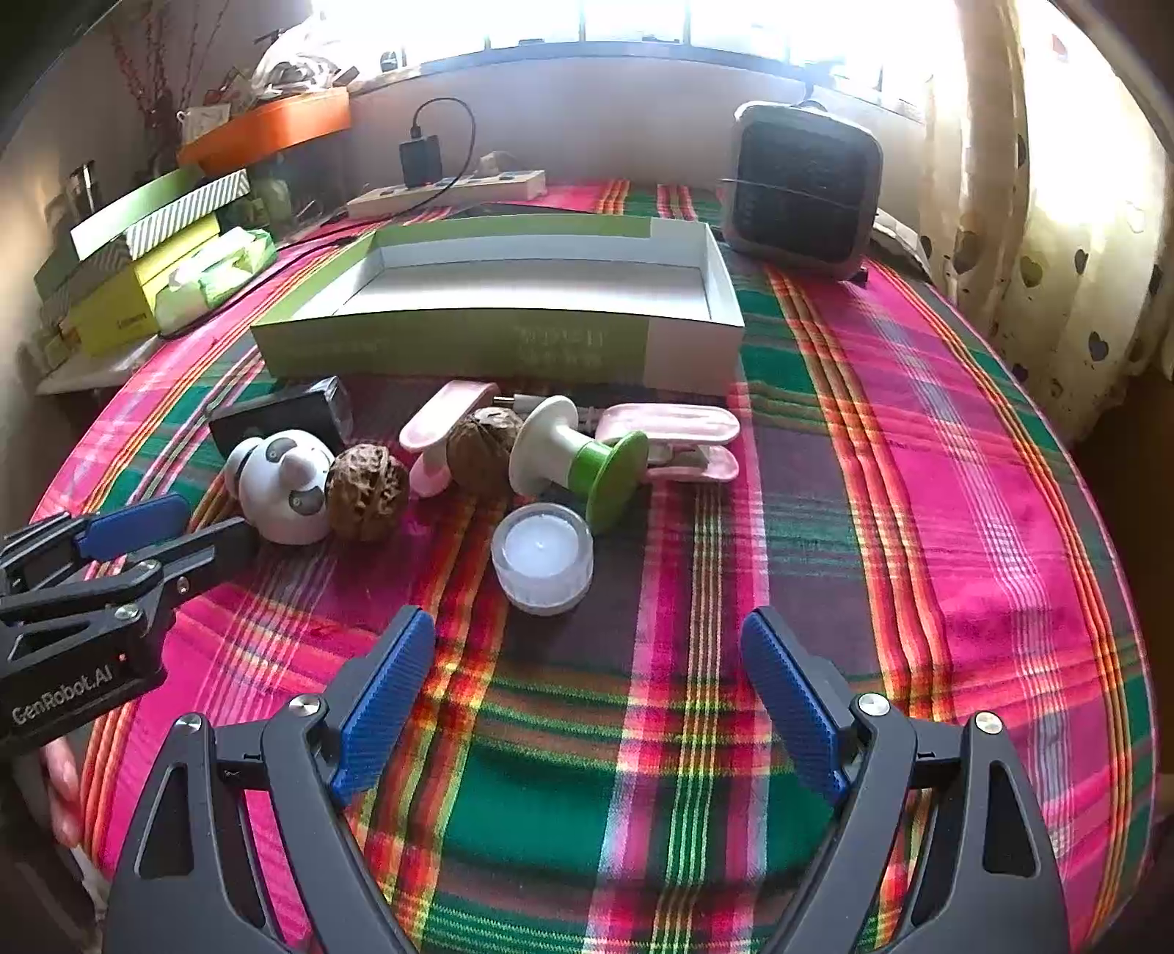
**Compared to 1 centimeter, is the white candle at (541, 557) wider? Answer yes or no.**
Yes.

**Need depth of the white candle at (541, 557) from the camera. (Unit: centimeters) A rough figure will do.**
About 12 centimeters.

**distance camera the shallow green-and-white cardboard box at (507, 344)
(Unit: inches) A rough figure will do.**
About 7 inches.

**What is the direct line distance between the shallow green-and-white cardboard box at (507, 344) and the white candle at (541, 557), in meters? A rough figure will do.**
About 0.10 meters.

